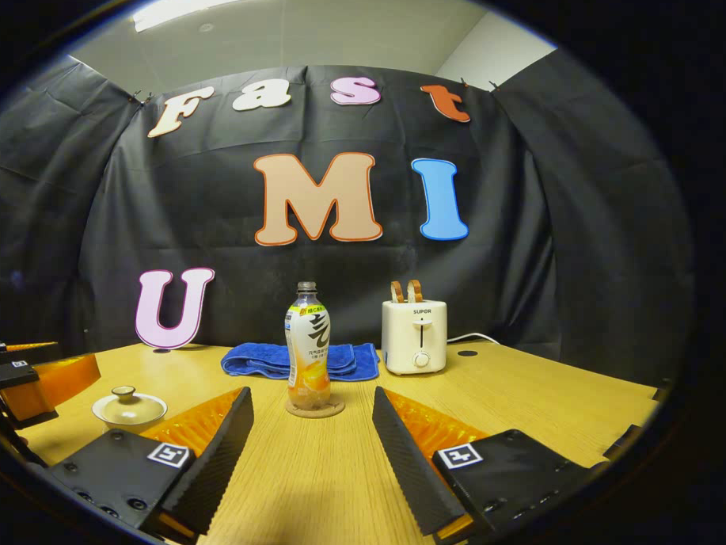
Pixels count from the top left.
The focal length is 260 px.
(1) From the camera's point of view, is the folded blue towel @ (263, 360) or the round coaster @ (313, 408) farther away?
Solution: The folded blue towel.
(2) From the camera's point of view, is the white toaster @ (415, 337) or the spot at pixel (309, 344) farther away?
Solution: The white toaster @ (415, 337).
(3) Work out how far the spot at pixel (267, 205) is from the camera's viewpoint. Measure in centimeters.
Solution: 65.2 cm.
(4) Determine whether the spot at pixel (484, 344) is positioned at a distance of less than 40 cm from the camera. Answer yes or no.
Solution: No.
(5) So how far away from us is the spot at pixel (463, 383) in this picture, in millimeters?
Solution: 383 mm.
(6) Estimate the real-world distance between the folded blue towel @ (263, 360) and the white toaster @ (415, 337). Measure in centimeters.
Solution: 29.5 cm.
